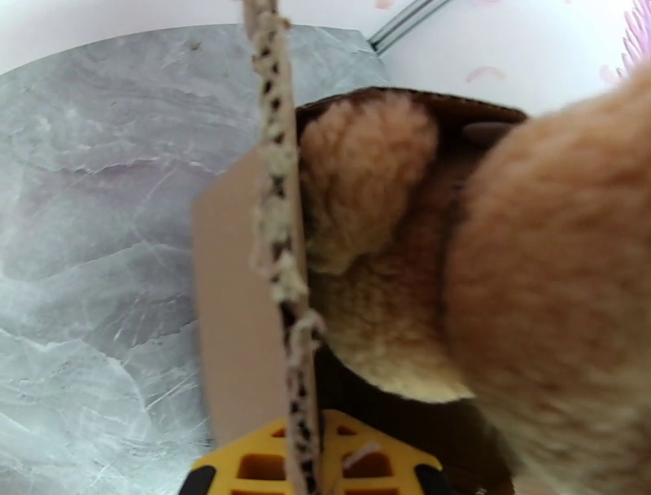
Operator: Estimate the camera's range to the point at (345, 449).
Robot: roughly 0.069 m
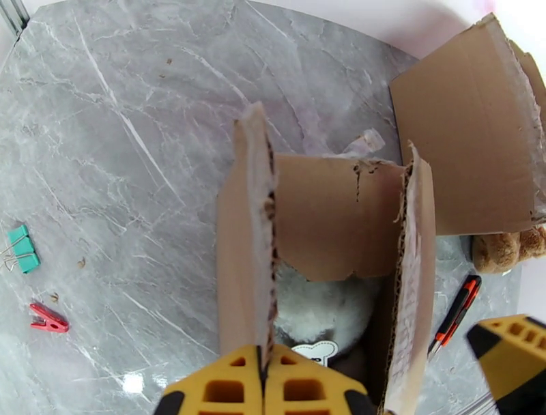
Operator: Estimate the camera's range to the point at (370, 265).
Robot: roughly 0.157 m
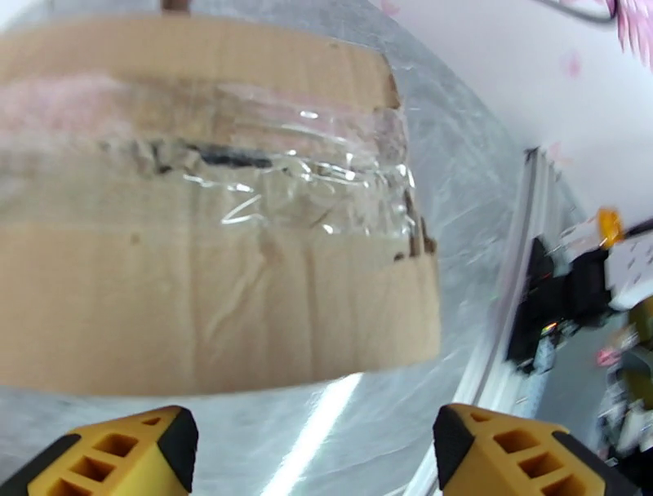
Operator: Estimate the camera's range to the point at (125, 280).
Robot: roughly 0.077 m
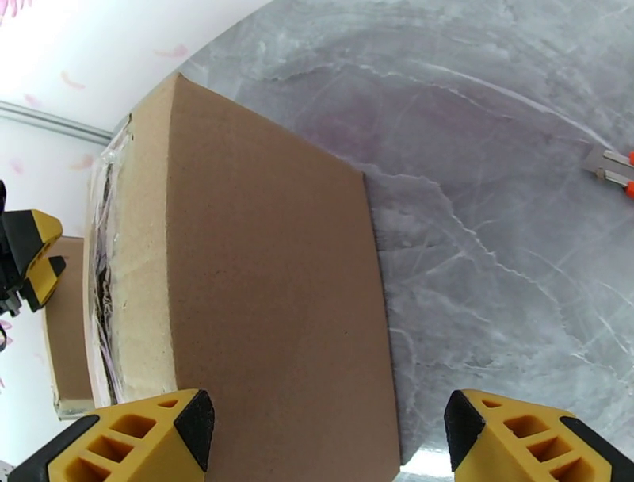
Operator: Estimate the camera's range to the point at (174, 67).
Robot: roughly 0.498 m
